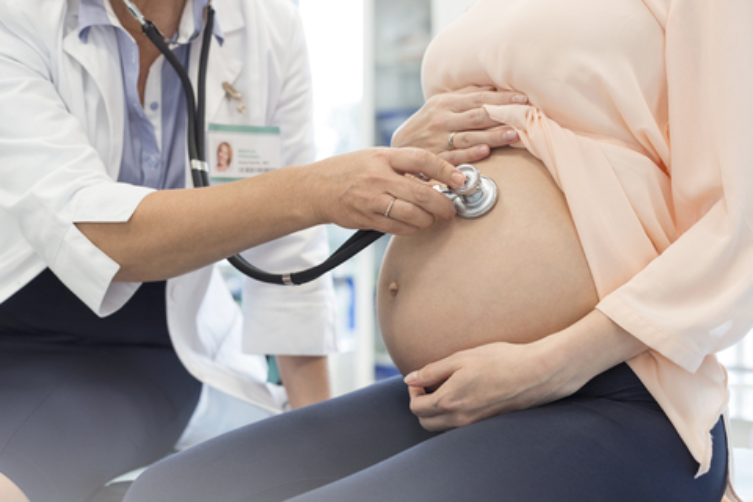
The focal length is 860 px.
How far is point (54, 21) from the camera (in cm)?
90.7
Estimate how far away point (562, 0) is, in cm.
76.3
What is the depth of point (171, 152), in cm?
101.9
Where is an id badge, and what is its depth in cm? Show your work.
Location: (242, 151)
Opposite edges: (207, 156), (280, 146)
Apparent size = sqrt((280 - 207)^2 + (156 - 146)^2) = 74 px
Real size ≈ 8.9 cm
Depth = focal length * real size / apparent size = 860 * 8.9 / 74 = 103.4 cm
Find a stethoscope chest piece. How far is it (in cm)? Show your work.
Location: (472, 193)
Opposite edges: (436, 185), (496, 203)
Apparent size = sqrt((496 - 436)^2 + (203 - 185)^2) = 63 px
Real size ≈ 5.4 cm
Depth = focal length * real size / apparent size = 860 * 5.4 / 63 = 73.7 cm
